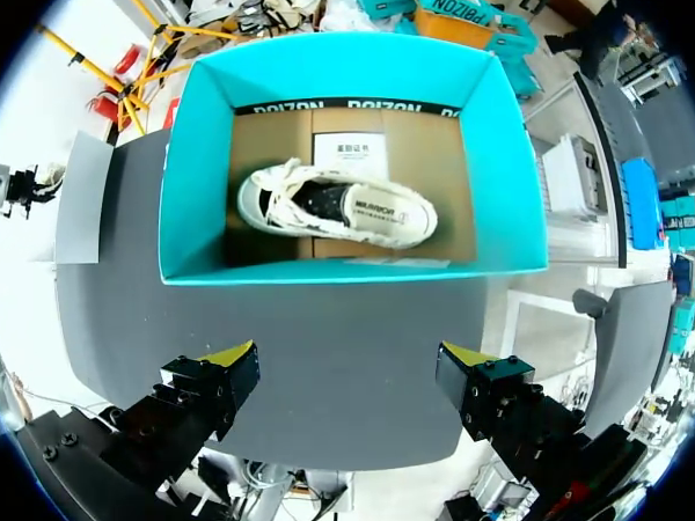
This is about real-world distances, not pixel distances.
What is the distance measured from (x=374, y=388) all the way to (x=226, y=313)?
263 mm

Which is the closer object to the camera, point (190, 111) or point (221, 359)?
point (221, 359)

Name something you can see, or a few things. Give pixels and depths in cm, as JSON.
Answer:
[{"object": "pale shoe", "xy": [336, 204], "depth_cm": 25.6}, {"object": "teal shoebox", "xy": [197, 171], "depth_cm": 25.3}]

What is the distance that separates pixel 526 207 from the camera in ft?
0.72

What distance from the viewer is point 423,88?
0.934 ft

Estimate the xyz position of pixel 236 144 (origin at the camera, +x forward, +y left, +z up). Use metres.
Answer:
(0.342, 0.182, 0.192)

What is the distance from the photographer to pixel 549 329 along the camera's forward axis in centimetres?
49.2

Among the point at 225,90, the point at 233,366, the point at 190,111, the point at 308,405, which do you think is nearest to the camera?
the point at 233,366

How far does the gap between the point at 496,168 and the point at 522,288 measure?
380 mm

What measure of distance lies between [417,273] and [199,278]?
0.20 m

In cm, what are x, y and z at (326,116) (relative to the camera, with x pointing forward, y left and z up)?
(34.3, 3.5, 23.0)

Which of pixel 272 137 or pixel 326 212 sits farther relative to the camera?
pixel 272 137

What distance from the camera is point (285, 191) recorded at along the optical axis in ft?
0.87

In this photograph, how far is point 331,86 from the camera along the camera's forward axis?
0.953ft

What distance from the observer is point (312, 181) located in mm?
281

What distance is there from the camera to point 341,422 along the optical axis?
350 millimetres

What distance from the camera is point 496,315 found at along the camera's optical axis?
0.48 m

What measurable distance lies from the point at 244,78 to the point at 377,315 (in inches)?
15.69
